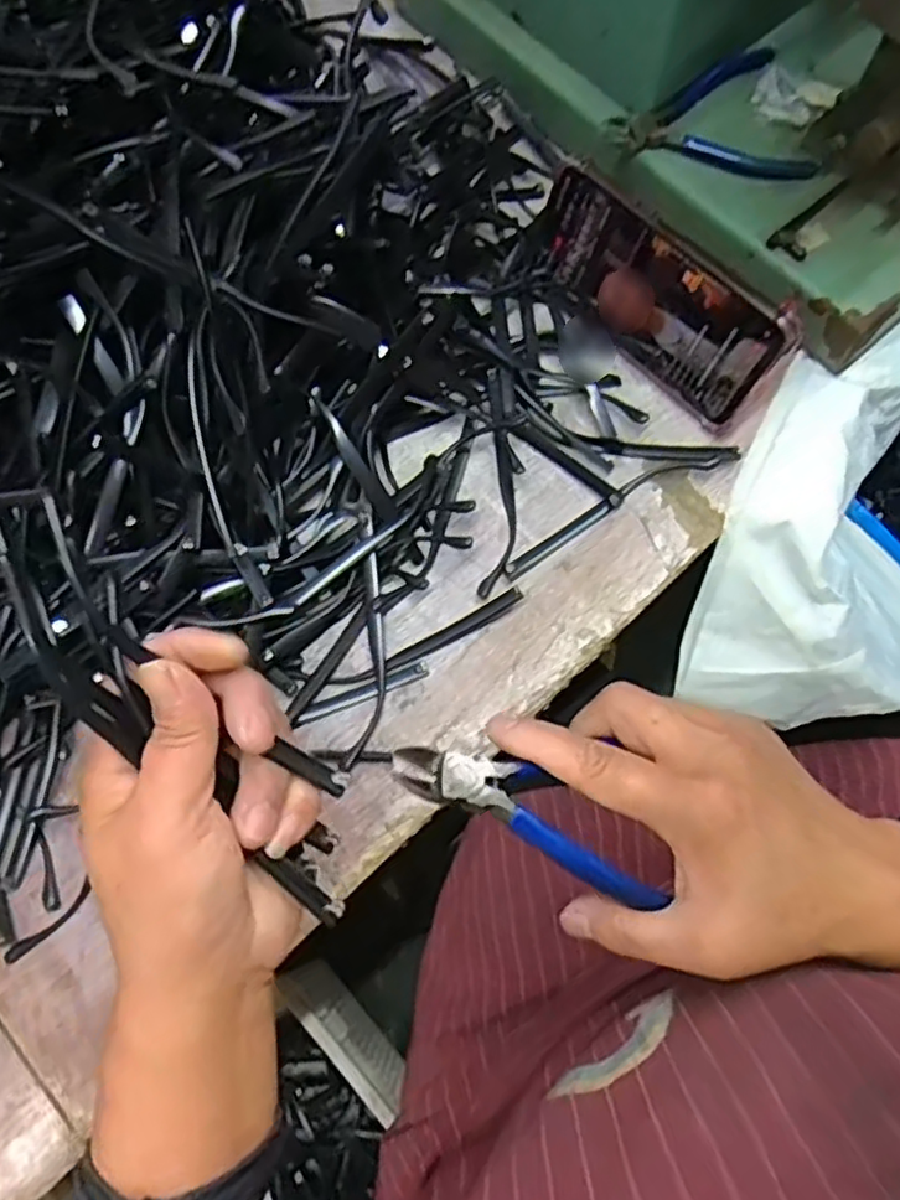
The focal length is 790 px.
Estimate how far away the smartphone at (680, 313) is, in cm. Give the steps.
Edge pixels: (543, 208), (756, 383)
True size across the line of sight ≈ 15.6 cm
Size in the image = √((756 − 543)² + (383 − 208)²) = 276 px
Depth = focal length × true size ÷ size in the image = 790 × 15.6 ÷ 276 = 44.7 cm
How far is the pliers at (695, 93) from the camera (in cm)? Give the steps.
Edge pixels: (609, 123), (819, 170)
True size across the line of sight ≈ 13.0 cm
Size in the image = √((819 − 609)² + (170 − 123)²) = 215 px
Depth = focal length × true size ÷ size in the image = 790 × 13.0 ÷ 215 = 47.8 cm
